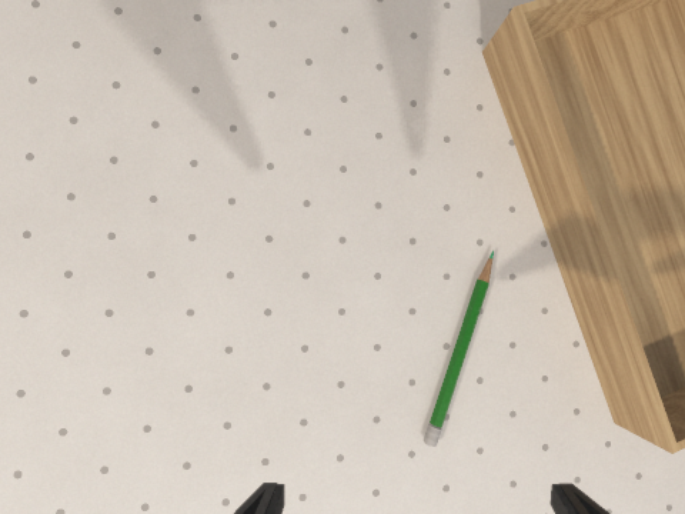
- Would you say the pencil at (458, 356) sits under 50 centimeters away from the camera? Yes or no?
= yes
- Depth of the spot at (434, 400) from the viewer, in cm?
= 22.7
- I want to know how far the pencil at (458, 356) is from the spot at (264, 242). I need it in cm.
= 11.8
